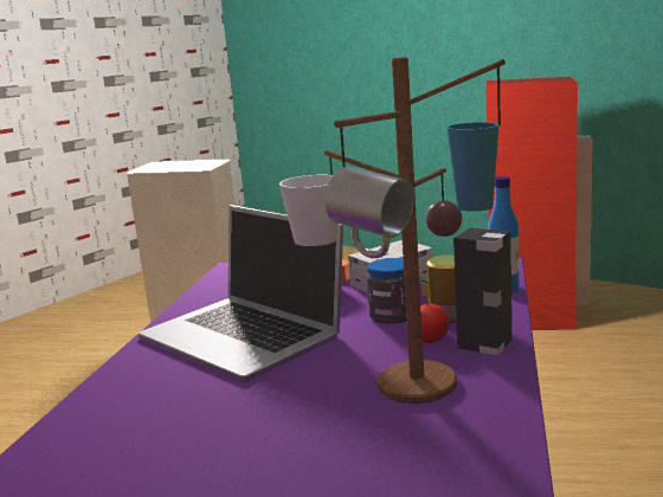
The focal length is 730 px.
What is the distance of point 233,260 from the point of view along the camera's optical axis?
1489 mm

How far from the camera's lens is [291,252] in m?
1.361

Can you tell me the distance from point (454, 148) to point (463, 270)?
0.308 m

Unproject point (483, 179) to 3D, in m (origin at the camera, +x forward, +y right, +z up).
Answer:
(0.909, 0.192, 0.087)

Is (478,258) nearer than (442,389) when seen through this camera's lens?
No

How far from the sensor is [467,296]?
117.5 cm

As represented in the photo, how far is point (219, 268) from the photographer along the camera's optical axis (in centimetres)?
176.4

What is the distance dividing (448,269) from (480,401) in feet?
1.014

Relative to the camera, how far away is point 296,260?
135.4cm

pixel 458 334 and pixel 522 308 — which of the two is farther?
pixel 522 308

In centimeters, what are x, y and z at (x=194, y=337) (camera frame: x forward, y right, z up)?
(133.1, -24.3, -15.9)

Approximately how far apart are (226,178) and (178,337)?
1383 mm

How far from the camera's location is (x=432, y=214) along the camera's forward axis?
1.096m

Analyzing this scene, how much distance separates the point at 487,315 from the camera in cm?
116.4

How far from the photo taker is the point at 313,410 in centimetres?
106.3

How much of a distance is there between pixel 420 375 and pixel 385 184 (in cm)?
36.8

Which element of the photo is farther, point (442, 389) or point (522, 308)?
point (522, 308)
